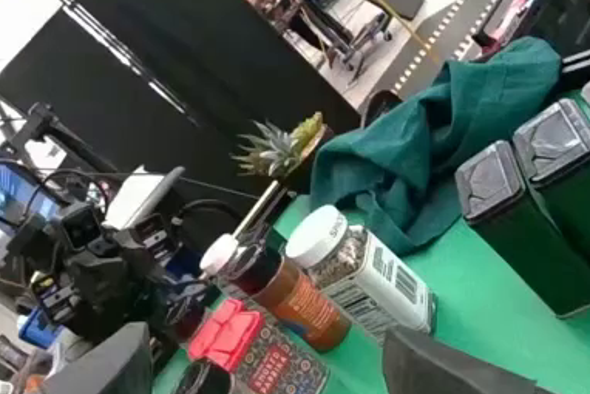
> Are my finger tips less than 20 cm off from the dark green cloth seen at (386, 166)? Write 1 for yes and 0 for no.
0
